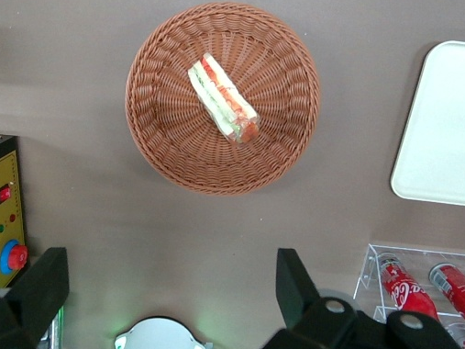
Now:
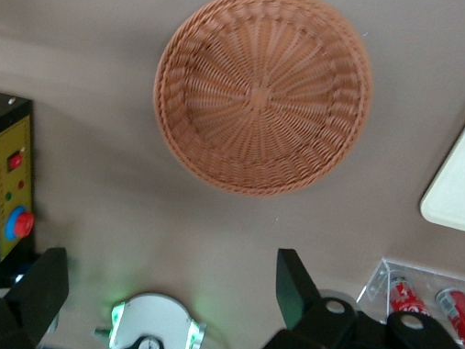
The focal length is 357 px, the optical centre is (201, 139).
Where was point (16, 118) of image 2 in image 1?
[2, 152]
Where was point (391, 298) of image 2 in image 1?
[382, 279]
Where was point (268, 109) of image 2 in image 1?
hidden
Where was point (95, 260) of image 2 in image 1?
[93, 289]
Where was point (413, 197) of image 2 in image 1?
[382, 176]
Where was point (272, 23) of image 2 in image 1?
[223, 34]
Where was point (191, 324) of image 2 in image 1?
[196, 345]
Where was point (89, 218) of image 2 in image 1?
[82, 245]
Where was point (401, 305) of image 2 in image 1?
[392, 284]
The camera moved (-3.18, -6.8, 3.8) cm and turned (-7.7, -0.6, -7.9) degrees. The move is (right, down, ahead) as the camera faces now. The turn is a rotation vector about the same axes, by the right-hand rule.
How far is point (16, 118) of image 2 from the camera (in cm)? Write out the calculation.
In image 1: (2, 152)
Lens distortion: small
With the camera's turn undone = (2, 152) rotated by (7.7, 0.6, 7.9) degrees = (8, 77)
Disparity in y = 77 - 118 = -41 px
Pixels from centre = 77 - 139 = -62 px
Depth = (focal length * move down - pixels from centre * move ahead) / disparity = (357 * (-6.8) - (-62) * 3.8) / (-41) = (-2427.6 - (-235.6)) / (-41) = -2192 / (-41) = 53.5 cm
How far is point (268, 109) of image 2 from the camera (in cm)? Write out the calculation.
In image 1: hidden, so can't triangulate
Estimated depth: about 52.9 cm
